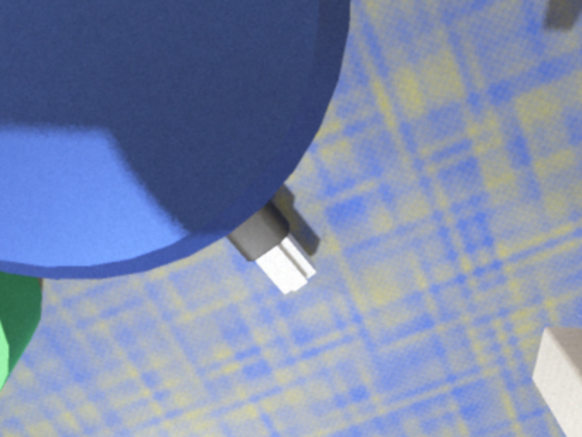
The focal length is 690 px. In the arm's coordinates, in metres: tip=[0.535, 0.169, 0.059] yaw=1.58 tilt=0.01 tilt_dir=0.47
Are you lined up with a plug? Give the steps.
Plug: at (273, 248)
Spot straight below the gripper: (264, 216)
Offset right in the image: about 0.003 m
Offset up in the image: about -0.009 m
Image right, in the arm's axes = (cos(yaw), sin(yaw)) = (cos(1.58), sin(1.58)) = (-0.009, 1.000)
Image up, in the arm's axes = (-sin(yaw), cos(yaw)) = (-1.000, -0.009)
Move = offset right * image right + offset up * image up = 0.003 * (-0.009, 1.000) + (-0.009) * (-1.000, -0.009) = (0.009, 0.003) m
New position = tip + move = (0.535, 0.169) + (0.009, 0.003) = (0.544, 0.172) m
Distance to move = sqrt(0.009^2 + 0.003^2) = 0.009 m
Lined up (within 0.02 m)? 0.009 < 0.02, so yes
